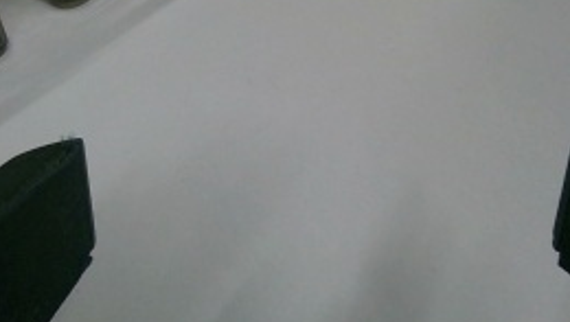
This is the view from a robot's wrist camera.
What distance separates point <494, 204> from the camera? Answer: Maybe 177mm.
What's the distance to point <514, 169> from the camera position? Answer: 188mm, roughly.
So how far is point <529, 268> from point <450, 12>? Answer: It's about 148mm.
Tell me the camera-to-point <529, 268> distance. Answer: I'd estimate 162mm.
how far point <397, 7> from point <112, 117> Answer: 158mm
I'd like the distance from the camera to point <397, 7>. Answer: 249mm.
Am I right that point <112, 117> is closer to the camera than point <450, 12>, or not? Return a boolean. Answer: true
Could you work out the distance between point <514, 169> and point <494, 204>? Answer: I'd say 22mm.
